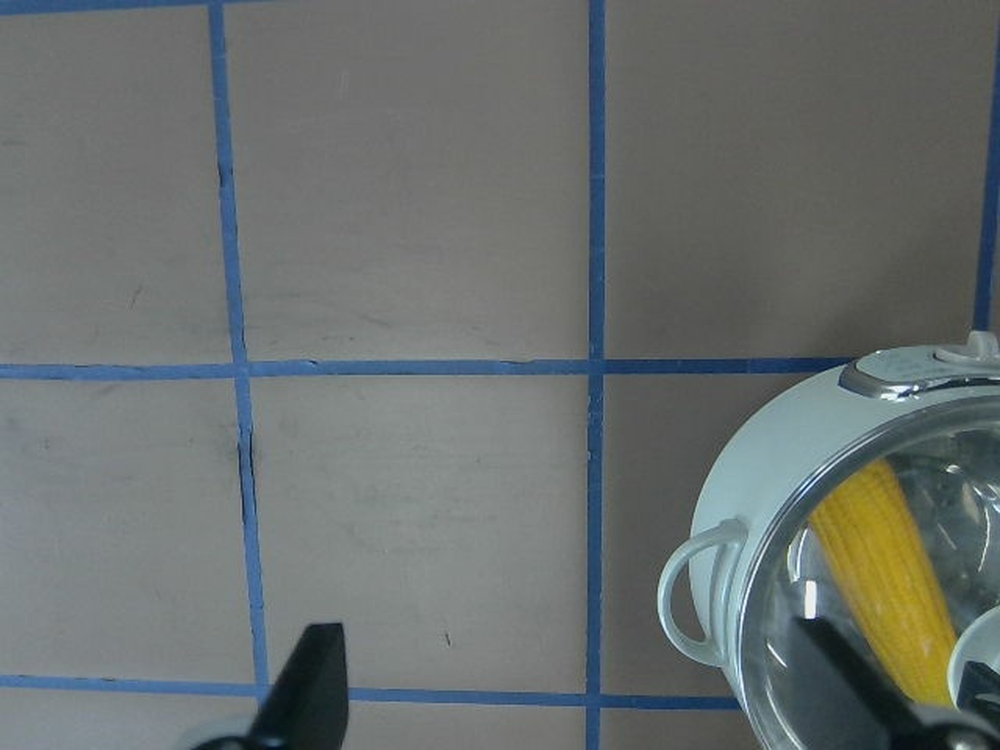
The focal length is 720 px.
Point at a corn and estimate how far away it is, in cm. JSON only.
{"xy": [866, 530], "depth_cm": 37.8}
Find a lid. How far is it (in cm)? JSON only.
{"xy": [872, 589], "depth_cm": 38.7}
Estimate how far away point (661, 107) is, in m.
0.44
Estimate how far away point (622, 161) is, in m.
0.45
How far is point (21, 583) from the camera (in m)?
0.53
